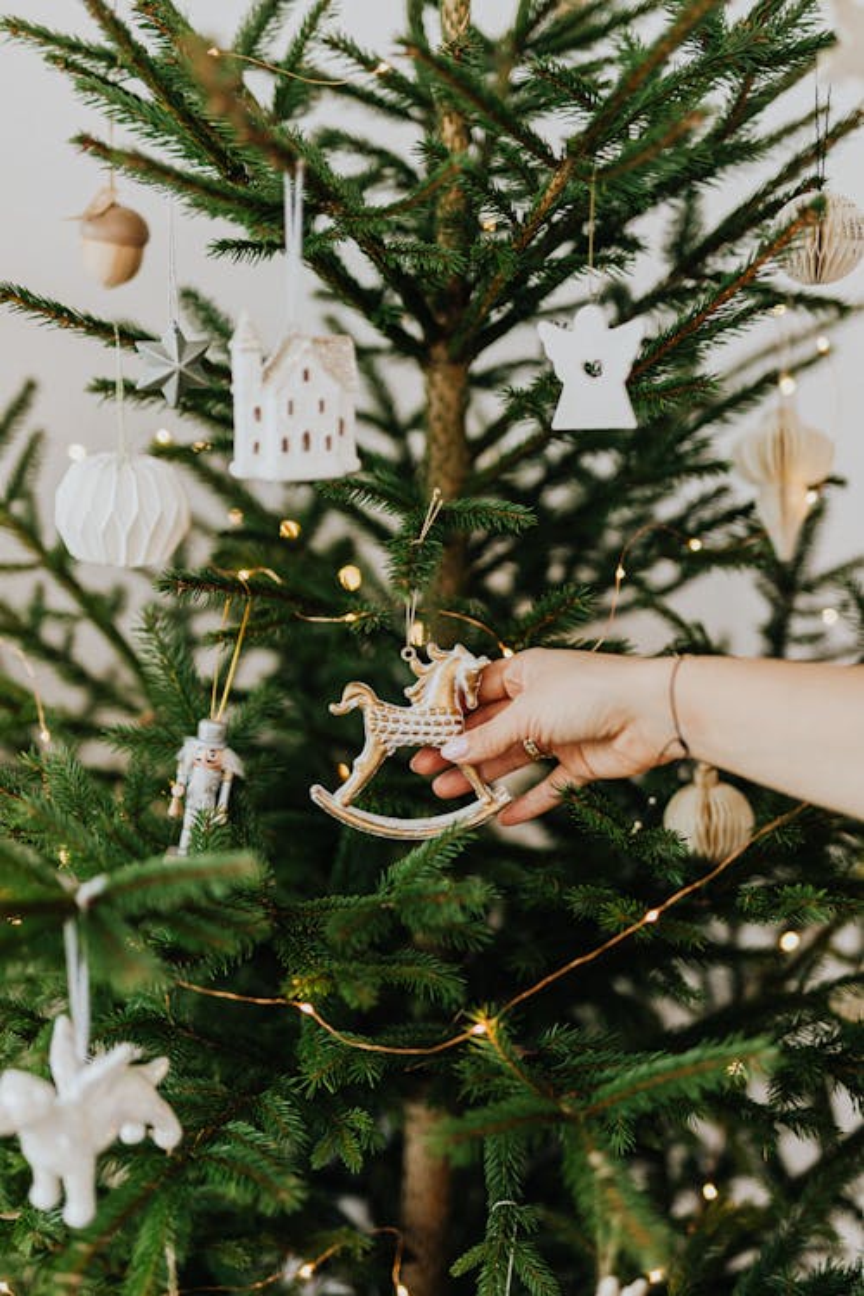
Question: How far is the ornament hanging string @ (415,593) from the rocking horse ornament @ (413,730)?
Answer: 7.4 centimeters

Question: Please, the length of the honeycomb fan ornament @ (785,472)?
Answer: 9.1 centimeters

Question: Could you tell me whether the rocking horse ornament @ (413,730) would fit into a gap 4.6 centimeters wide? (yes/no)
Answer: no

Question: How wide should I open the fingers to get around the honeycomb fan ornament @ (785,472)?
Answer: 5.2 centimeters

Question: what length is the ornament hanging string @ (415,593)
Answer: 9.4 centimeters

